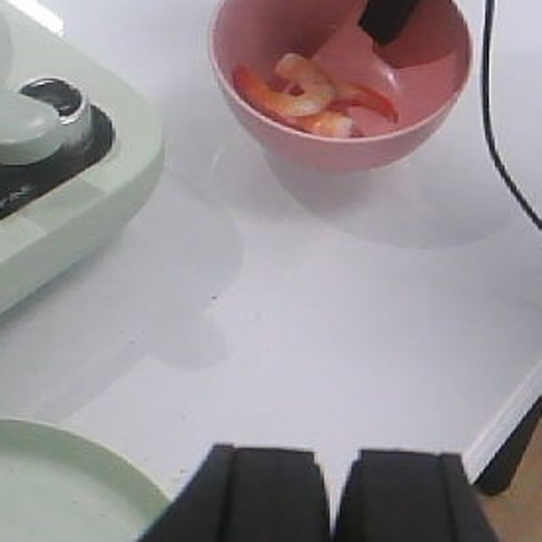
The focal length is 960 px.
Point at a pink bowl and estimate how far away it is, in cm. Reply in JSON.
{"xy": [299, 4], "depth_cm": 53.0}
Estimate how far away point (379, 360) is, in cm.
44.8
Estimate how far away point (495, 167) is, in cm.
54.4
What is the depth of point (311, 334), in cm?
45.3
